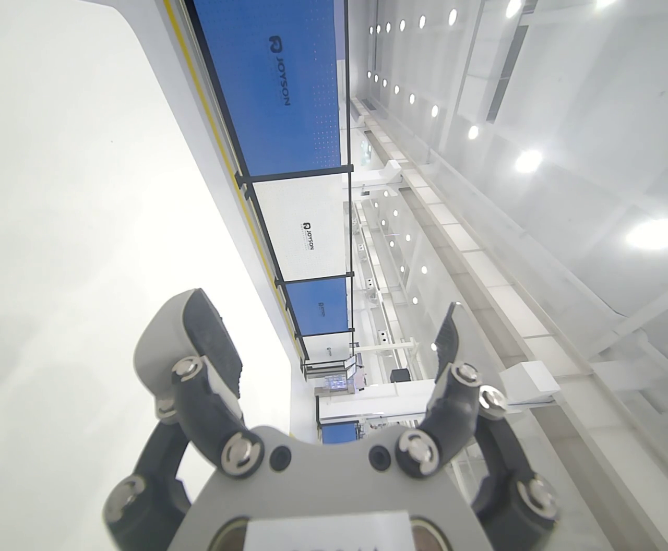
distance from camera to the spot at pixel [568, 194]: 284.5 cm
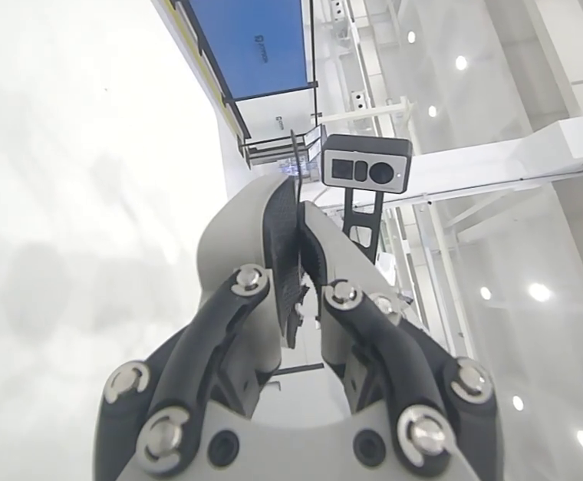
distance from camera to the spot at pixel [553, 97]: 311.1 cm
